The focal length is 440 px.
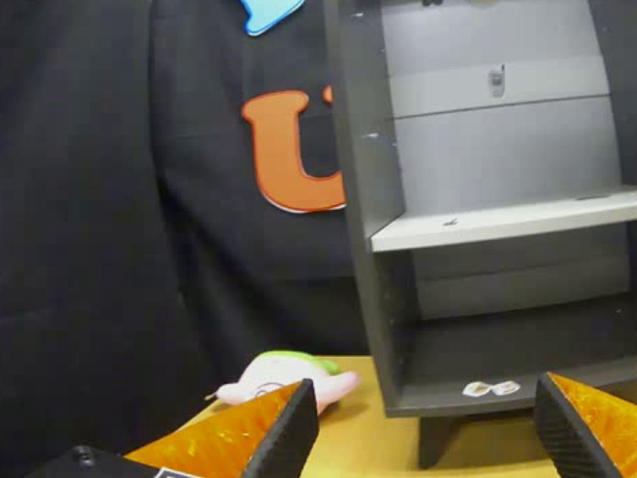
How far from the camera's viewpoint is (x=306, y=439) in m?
0.14

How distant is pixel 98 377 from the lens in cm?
80.0

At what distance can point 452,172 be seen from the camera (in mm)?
583

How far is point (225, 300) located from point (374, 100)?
647 millimetres

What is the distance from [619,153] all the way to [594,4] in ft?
0.86

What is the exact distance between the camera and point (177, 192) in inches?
37.87

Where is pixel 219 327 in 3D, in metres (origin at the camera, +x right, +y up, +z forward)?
(-0.235, -0.230, 0.975)

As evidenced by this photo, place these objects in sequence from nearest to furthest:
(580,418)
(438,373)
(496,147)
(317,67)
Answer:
1. (580,418)
2. (438,373)
3. (496,147)
4. (317,67)

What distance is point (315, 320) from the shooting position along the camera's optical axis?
0.87 m

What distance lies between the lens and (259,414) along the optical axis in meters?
0.13

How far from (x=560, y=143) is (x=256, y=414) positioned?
57.3 cm

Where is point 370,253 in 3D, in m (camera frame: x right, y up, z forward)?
(0.046, -0.015, 0.385)

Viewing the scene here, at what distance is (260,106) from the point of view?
882mm

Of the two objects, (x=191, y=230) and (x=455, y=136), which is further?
(x=191, y=230)

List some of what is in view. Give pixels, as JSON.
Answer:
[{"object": "open dark cabinet", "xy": [364, 108]}]

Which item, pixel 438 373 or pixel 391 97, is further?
pixel 391 97

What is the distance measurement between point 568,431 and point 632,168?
52.5 centimetres

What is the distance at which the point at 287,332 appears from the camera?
90.7 cm
